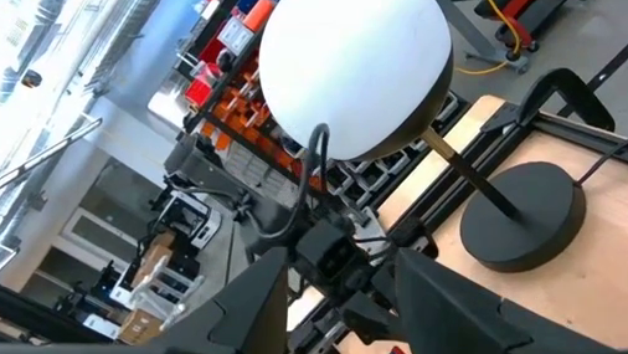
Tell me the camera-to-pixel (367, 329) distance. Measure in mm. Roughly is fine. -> 370 mm, roughly.
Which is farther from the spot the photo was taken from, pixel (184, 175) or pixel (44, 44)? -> My answer is pixel (44, 44).
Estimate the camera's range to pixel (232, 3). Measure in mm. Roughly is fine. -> I'd estimate 4086 mm.
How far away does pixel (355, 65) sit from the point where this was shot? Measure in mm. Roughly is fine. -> 364 mm, roughly.
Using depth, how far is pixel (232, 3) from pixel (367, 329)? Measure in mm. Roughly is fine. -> My estimate is 4266 mm.
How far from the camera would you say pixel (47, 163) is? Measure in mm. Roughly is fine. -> Close to 4907 mm.
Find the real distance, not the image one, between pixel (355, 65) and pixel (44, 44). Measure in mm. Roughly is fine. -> It comes to 4415 mm.
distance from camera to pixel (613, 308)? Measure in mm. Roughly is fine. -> I'd estimate 378 mm.
